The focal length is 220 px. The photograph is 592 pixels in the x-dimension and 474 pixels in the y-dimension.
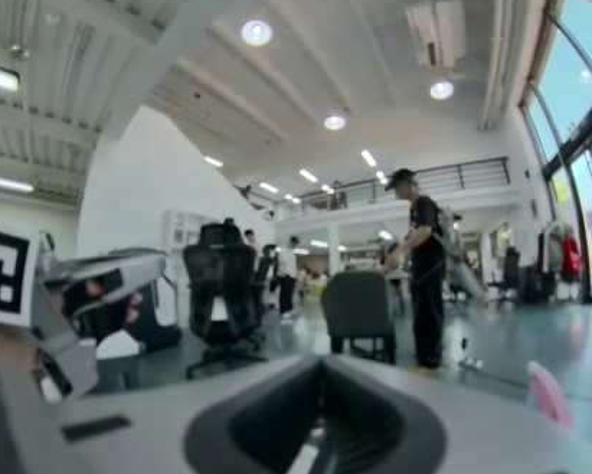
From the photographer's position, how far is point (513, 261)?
285.7 cm

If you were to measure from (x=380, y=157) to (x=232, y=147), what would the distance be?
18.341 feet

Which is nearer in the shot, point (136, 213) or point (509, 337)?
point (509, 337)

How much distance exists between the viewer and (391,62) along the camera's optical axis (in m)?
4.342

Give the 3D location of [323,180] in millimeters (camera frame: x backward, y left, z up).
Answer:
(-8013, -1007, 2127)

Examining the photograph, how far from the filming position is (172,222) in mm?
3421

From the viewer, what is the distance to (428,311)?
1395mm

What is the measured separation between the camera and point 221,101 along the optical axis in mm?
5918

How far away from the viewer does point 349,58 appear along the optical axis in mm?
4561

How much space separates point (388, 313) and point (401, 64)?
20.133 feet

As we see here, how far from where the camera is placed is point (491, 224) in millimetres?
5271

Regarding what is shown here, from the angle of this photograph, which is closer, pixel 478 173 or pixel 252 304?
pixel 252 304

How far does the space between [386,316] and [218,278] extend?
1.118 metres

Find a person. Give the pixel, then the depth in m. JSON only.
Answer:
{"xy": [424, 267], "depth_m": 1.449}

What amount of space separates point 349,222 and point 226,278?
17.417 ft

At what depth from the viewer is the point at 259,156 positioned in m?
8.564

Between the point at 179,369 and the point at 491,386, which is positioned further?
the point at 179,369

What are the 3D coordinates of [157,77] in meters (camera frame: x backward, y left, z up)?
(-1.440, 1.160, 1.310)
